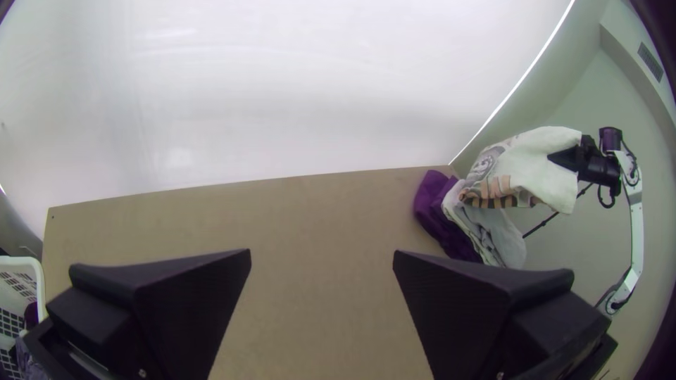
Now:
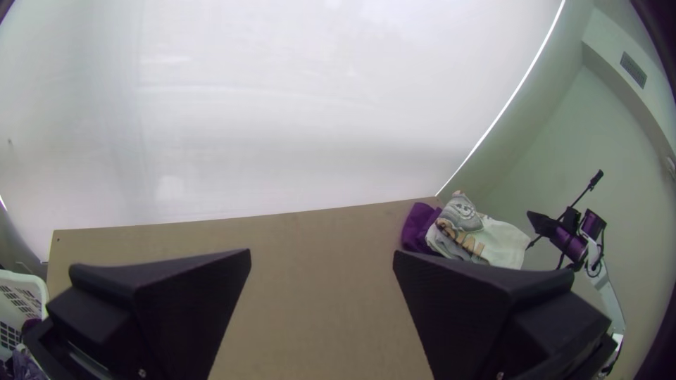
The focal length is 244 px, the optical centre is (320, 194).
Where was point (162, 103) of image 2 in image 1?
[154, 66]
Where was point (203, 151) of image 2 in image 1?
[200, 115]
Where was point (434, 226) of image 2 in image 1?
[452, 193]
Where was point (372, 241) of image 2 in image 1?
[382, 209]
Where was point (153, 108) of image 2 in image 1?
[145, 72]
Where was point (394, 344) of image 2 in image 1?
[404, 322]
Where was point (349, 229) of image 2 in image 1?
[358, 195]
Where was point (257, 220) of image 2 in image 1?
[259, 186]
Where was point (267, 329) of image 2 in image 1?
[267, 305]
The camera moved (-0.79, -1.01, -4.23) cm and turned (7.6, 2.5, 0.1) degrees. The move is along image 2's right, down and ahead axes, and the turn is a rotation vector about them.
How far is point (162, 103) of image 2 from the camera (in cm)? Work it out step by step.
Match in image 1: (154, 66)
Lens distortion: too large to triangulate
Depth by eye ≈ 37.1 cm
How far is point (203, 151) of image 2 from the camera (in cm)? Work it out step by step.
Match in image 1: (200, 115)
Lens distortion: too large to triangulate
Depth by eye ≈ 49.8 cm
